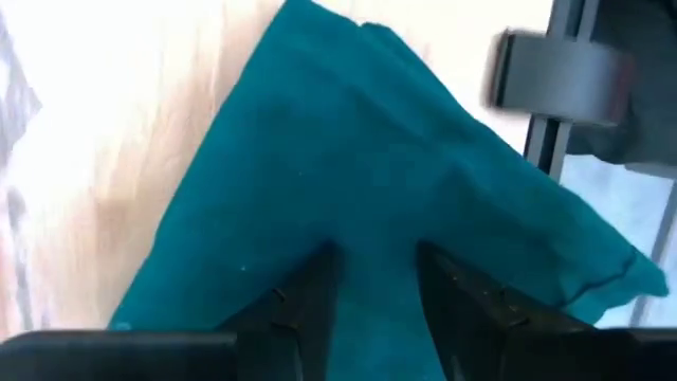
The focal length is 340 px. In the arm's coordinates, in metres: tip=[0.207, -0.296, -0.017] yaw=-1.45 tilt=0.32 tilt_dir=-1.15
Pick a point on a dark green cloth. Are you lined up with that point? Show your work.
Dark green cloth: pixel (346, 157)
Spot straight below the gripper: (372, 253)
Error right in the image ≈ -0.012 m
Error up in the image ≈ 0.033 m
Image right, in the arm's axes = (cos(yaw), sin(yaw)) = (cos(-1.45), sin(-1.45)) = (0.121, -0.993)
Image up, in the arm's axes = (-sin(yaw), cos(yaw)) = (0.993, 0.121)
Move = error right × image right + error up × image up = -0.012 × (0.121, -0.993) + 0.033 × (0.993, 0.121) = (0.031, 0.016) m
Goal = tip + move = (0.207, -0.296) + (0.031, 0.016) = (0.238, -0.280) m
Distance to move = √(0.031² + 0.016²) = 0.035 m
Lined up (within 0.02 m)? 0.035 ≥ 0.02, so no
